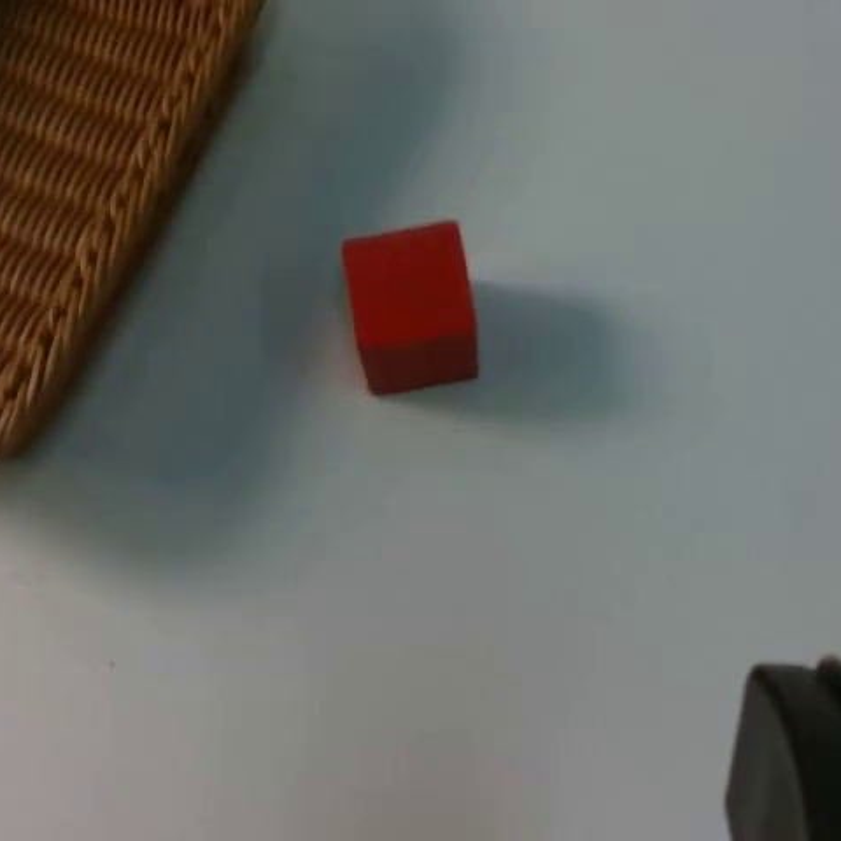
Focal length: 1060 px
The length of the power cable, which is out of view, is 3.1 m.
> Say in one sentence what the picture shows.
The picture shows a red block on a white surface near the edge of a brown wicker basket, with a dark gripper part in the corner.
> What's the cube at column 410, row 305's width? Answer in mm. Number only.
48
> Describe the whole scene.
A red cube sits on a plain white surface and casts a soft shadow to its right. Part of a brown woven basket shows in the upper left corner. A dark piece that looks like part of the gripper is at the lower right edge.
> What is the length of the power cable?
It is 3.1 m.
> Estimate the actual length of the cube at column 410, row 305. Answer in mm. Number only.
69
> From this vantage point, how far off is the cube at column 410, row 305? Answer in mm. Number only.
420
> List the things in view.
A red cube, part of a brown woven basket, a white surface and a dark gripper part.
